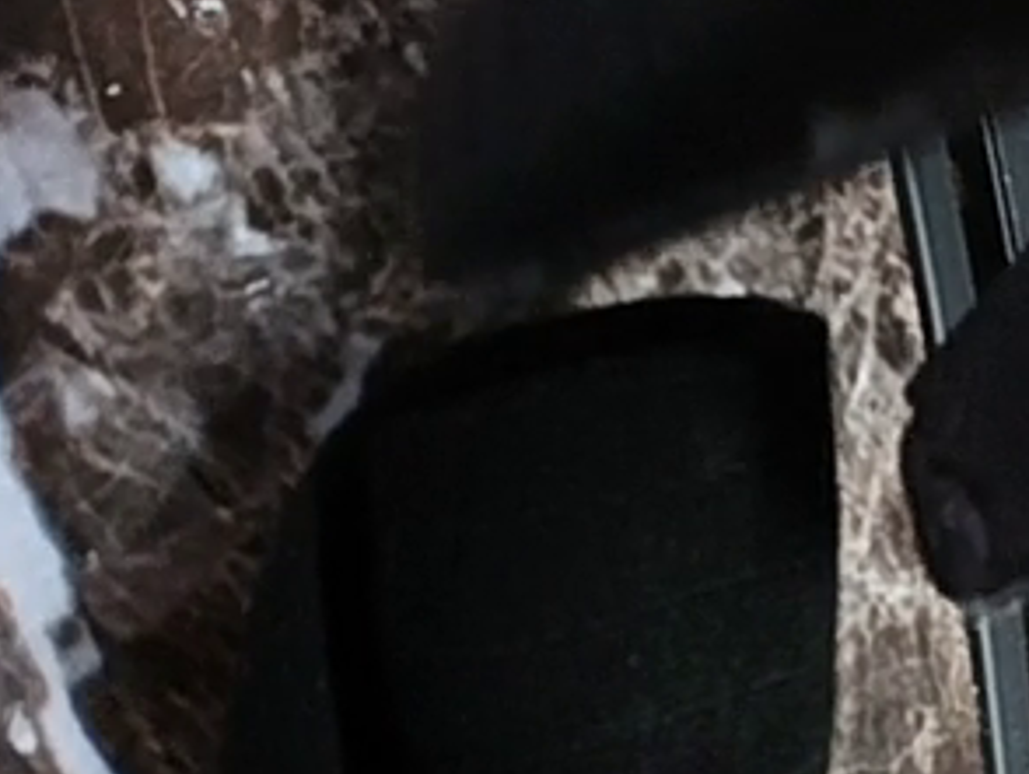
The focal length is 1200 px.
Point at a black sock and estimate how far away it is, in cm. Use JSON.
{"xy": [561, 719], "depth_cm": 7.6}
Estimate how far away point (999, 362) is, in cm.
8.0
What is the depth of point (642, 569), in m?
0.08
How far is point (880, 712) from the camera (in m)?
0.13
